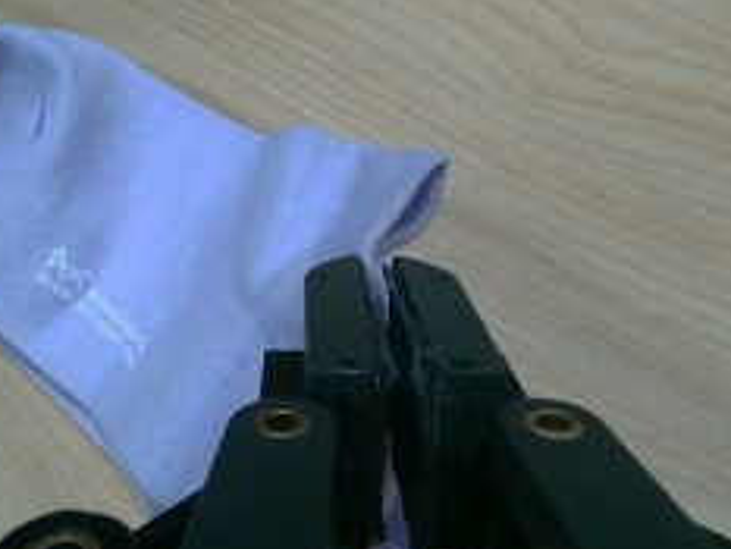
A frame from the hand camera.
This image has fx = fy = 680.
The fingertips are 6.0cm off the table.
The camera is 16.2cm above the table.
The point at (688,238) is 0.0cm above the table.
